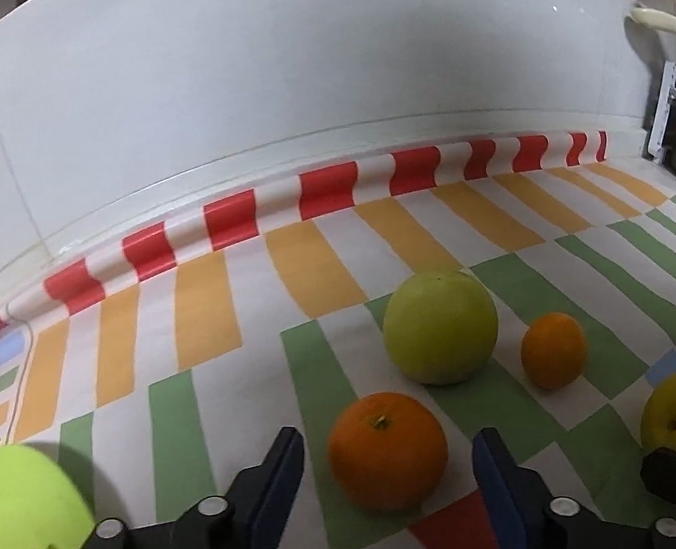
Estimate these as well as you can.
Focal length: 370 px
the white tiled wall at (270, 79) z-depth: 9.5 inches
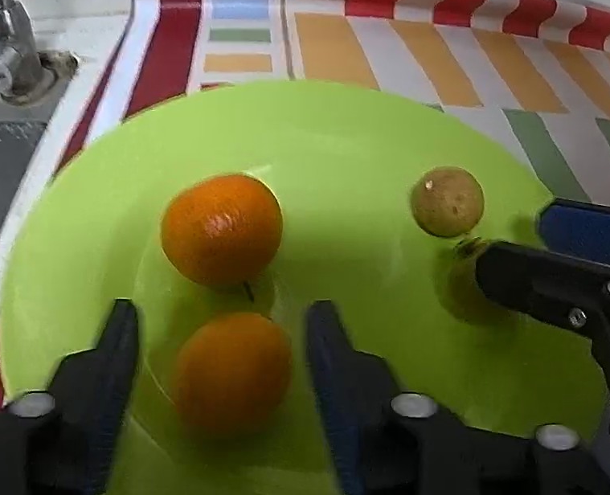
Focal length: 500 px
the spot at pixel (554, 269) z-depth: 4.9 inches
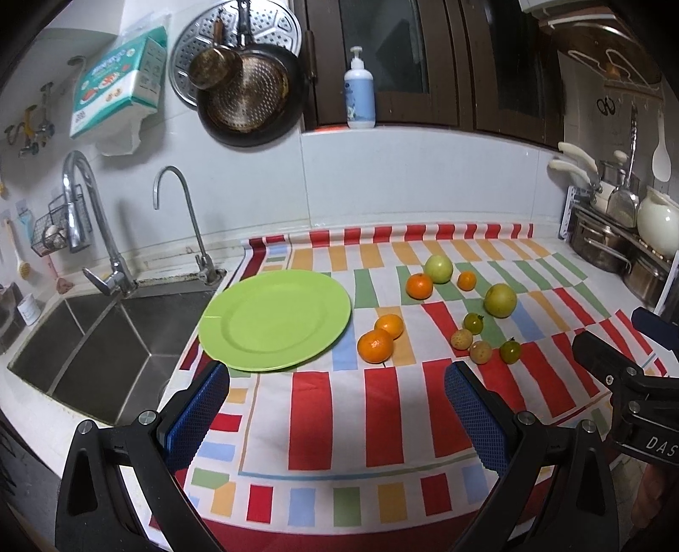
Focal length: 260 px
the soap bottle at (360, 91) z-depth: 16.0 inches
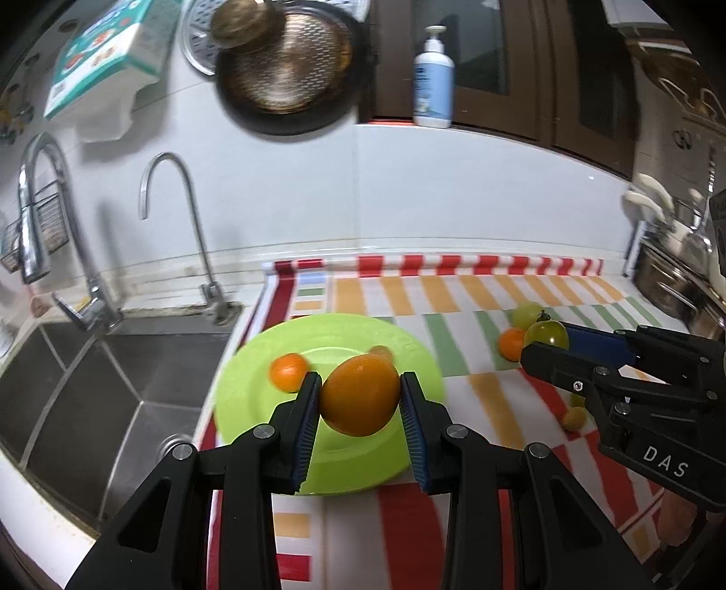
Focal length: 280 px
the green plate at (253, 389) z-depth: 10.1 inches
